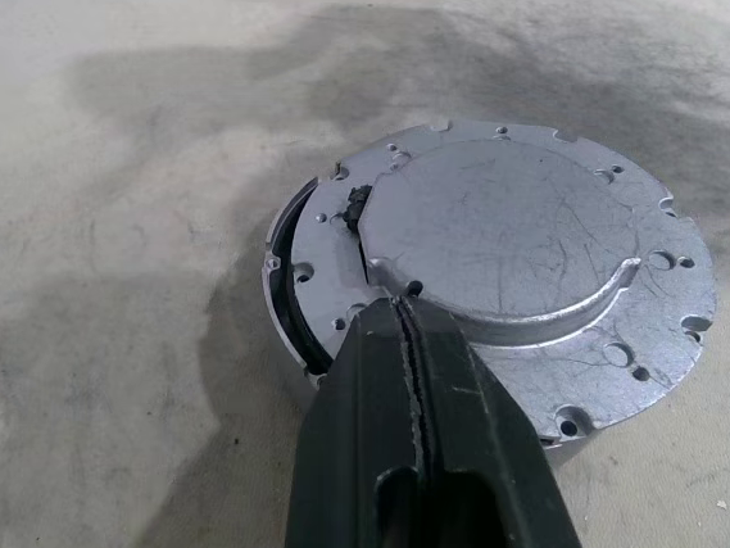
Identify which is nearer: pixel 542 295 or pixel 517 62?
pixel 542 295

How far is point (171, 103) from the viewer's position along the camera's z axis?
20.4 centimetres

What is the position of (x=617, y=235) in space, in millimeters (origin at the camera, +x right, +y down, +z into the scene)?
(56, -9, 112)

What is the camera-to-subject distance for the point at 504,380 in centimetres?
9.6

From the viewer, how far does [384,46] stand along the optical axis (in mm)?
236

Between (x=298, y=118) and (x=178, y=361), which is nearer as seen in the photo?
(x=178, y=361)

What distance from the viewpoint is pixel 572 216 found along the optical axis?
115 millimetres

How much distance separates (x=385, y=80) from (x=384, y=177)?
0.12 metres

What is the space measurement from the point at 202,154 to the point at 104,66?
0.256 feet

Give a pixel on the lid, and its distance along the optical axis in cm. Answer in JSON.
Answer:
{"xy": [525, 263], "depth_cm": 10.6}

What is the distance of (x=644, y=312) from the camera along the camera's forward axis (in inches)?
4.13

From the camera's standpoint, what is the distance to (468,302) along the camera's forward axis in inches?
3.93

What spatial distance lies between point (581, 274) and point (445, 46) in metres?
0.17

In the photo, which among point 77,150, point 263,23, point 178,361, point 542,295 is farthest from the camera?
point 263,23

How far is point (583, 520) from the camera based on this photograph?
11.2cm

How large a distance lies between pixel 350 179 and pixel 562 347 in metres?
0.06

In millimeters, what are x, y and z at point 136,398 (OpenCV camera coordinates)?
(-56, 31, 126)

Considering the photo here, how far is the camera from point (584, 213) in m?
0.12
